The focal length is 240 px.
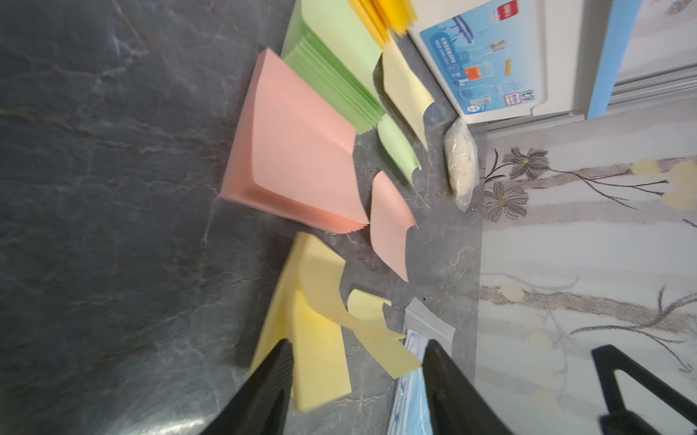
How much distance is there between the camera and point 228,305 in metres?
0.118

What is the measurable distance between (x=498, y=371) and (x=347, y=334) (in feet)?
1.700

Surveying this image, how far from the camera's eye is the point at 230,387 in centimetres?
11.8

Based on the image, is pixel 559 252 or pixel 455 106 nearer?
pixel 455 106

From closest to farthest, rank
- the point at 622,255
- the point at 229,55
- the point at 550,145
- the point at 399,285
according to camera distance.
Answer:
the point at 229,55
the point at 399,285
the point at 622,255
the point at 550,145

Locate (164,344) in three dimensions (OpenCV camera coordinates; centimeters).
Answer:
(-7.7, 4.9, 9.8)

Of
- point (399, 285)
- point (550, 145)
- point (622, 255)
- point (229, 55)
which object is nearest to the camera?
point (229, 55)

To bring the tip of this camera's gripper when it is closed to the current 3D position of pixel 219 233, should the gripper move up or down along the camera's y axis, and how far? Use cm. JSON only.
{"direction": "up", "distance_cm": 4.3}

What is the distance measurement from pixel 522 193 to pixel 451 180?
1.213ft

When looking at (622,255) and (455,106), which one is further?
(622,255)

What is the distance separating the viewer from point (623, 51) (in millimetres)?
233

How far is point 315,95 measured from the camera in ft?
0.498

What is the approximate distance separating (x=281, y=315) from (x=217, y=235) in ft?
0.163

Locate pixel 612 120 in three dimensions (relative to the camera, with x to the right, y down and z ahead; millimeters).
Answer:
(581, -200, 544)

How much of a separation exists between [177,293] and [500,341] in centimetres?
63.5

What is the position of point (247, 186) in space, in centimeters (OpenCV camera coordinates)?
(-4.5, -1.2, 10.4)

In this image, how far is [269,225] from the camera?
137 millimetres

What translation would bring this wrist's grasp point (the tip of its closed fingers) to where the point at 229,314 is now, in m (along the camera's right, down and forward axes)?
(-0.061, -0.005, 0.023)

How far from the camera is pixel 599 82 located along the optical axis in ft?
0.886

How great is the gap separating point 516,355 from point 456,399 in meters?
0.601

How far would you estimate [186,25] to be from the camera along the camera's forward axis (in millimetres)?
105

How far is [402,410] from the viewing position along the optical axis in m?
0.242

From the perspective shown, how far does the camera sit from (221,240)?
11.6 centimetres

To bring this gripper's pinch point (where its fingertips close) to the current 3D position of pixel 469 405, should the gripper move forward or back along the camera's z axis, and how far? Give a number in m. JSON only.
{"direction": "back", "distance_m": 0.035}

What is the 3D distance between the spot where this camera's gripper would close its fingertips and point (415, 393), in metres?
0.213

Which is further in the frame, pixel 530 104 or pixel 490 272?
pixel 490 272

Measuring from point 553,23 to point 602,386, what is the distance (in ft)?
0.961
